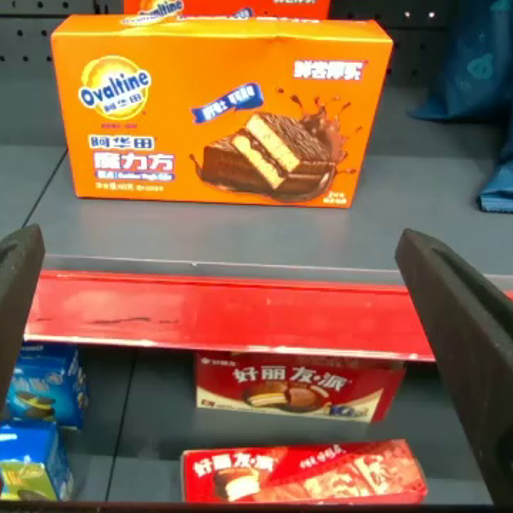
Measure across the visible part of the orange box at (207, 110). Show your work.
True size ≈ 17.0 cm
Edges: (61, 107), (373, 115)
Size in the image = √((373 − 61)² + (115 − 107)²) = 312 px
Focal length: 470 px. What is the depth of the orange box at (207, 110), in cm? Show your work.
Distance from the camera = focal length × true size ÷ size in the image = 470 × 17.0 ÷ 312 = 25.6 cm
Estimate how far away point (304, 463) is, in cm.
47.0
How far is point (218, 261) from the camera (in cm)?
24.9
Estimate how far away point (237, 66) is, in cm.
23.9
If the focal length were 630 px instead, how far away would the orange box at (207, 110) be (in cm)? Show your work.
Distance from the camera = focal length × true size ÷ size in the image = 630 × 17.0 ÷ 312 = 34.3 cm
